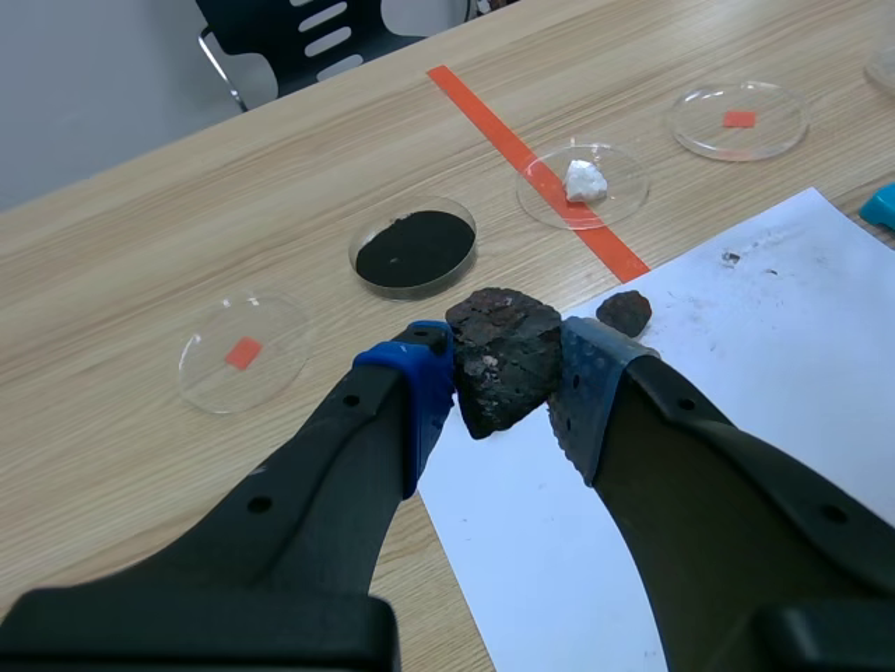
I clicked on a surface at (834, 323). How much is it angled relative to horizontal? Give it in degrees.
roughly 1 deg
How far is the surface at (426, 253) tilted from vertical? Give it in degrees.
roughly 88 deg
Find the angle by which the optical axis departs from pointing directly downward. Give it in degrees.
roughly 39 deg
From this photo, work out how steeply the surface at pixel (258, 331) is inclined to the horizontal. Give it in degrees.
roughly 1 deg
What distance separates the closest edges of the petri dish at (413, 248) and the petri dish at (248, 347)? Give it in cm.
roughly 4.4 centimetres
